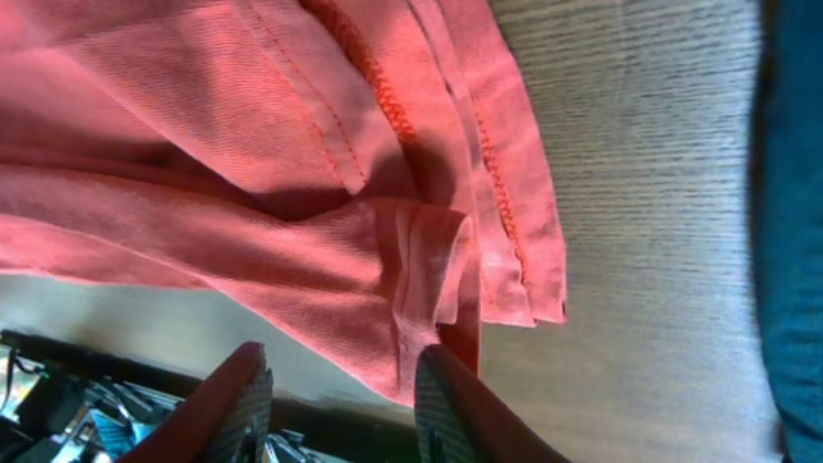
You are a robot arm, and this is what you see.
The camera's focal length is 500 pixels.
<question>Lateral offset, tool tip to the navy garment at [793, 213]? (in centimetres)</question>
<answer>Right: 9 cm.</answer>
<question>how far away is the navy garment at [793, 213] from the camera in this shot
(in centimetres)</question>
<answer>Approx. 10 cm.</answer>
